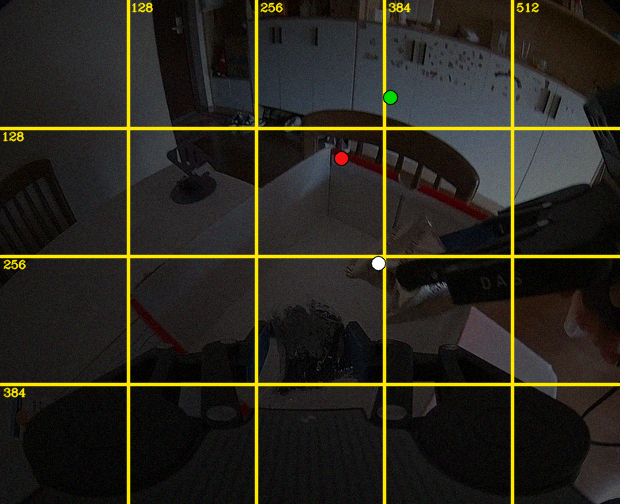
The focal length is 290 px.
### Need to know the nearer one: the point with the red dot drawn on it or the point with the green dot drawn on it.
the point with the red dot drawn on it

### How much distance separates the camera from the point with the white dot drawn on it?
20.9 centimetres

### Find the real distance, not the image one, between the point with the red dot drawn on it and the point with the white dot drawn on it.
17.6 centimetres

